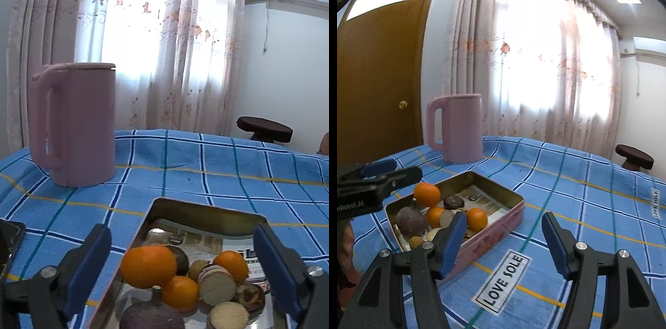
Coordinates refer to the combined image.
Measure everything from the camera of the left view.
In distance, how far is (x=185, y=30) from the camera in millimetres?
1397

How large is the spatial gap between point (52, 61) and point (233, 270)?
0.990 m

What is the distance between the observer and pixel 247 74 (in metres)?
2.386

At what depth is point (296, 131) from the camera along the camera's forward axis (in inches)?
88.01

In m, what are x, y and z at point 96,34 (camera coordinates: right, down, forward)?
(-0.333, -0.621, 0.891)

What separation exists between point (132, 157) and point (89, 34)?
2.580ft

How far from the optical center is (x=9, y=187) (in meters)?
0.305

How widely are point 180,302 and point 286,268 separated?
0.125m

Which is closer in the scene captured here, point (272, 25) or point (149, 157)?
point (149, 157)

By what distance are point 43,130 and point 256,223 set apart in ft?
1.060

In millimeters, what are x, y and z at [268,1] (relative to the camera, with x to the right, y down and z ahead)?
(1219, -2013, 1920)

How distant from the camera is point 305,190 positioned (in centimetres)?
41.8

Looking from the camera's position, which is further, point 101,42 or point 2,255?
point 101,42

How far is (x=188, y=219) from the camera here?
285 millimetres

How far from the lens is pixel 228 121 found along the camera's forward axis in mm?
2492

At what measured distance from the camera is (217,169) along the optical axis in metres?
0.460

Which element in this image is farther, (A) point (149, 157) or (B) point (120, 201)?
(A) point (149, 157)
